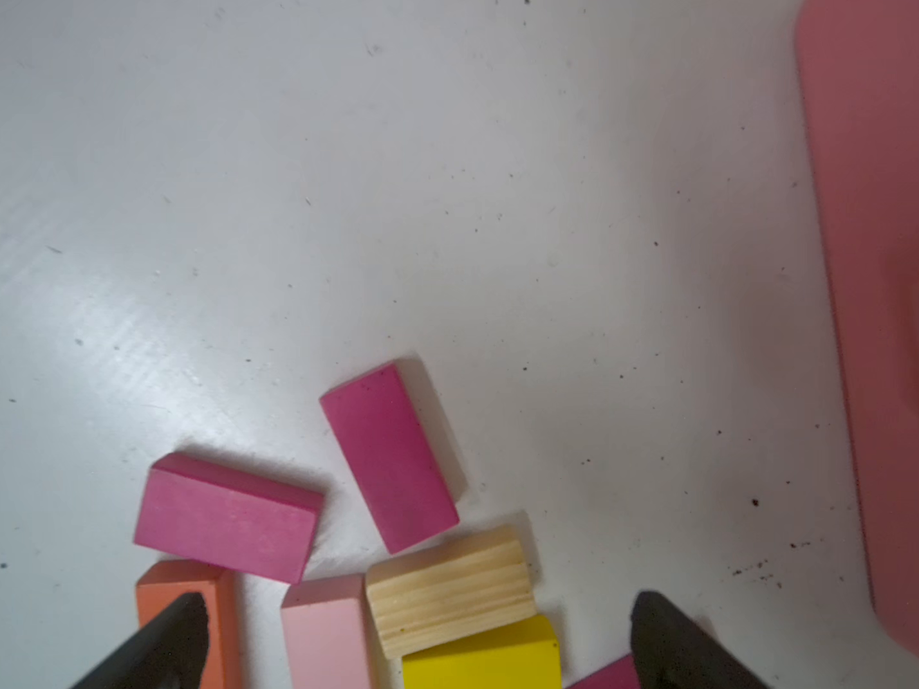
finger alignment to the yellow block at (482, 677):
Right 2.7cm, then down 8.4cm
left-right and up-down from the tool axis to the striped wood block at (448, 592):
Right 1.4cm, then down 5.3cm
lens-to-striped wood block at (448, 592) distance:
16.3cm
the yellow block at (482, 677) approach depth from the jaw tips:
3.9cm
